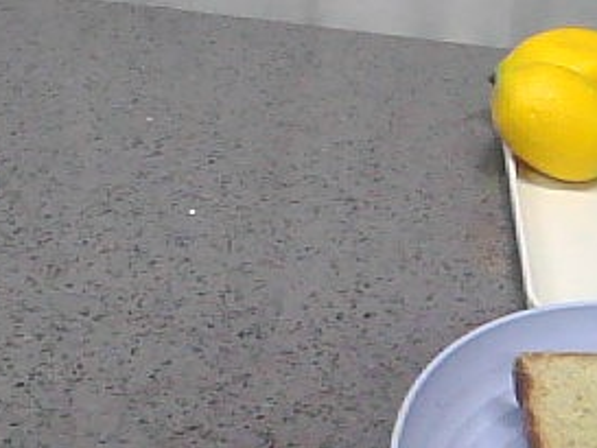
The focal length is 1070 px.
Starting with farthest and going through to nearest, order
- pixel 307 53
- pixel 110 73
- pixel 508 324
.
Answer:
1. pixel 307 53
2. pixel 110 73
3. pixel 508 324

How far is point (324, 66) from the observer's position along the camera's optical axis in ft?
2.307

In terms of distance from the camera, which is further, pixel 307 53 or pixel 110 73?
pixel 307 53

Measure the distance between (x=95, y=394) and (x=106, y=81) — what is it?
289 millimetres

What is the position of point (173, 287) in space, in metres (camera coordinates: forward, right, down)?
(0.472, -0.054, 0.027)

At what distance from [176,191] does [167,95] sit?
0.118m

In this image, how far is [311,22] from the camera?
2.525 feet

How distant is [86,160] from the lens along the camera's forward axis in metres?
0.564

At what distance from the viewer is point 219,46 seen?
0.717 metres

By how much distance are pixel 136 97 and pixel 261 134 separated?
0.084 meters

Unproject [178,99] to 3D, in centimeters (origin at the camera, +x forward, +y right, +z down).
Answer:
(64.0, -7.2, -7.5)

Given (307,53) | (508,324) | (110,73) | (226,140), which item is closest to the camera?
(508,324)

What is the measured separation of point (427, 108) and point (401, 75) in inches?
1.98

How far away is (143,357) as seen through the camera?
42.9cm

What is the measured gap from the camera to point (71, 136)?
587mm

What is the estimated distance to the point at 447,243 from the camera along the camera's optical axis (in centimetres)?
52.2

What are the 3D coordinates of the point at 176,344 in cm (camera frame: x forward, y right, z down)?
(43.8, -4.9, 4.8)

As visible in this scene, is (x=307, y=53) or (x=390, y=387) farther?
(x=307, y=53)

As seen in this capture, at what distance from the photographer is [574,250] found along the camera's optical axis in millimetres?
524

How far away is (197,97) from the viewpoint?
2.117ft

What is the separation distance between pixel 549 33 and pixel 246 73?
19.1 centimetres

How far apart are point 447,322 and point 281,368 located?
8.2 centimetres

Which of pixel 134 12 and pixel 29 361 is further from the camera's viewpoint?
pixel 134 12
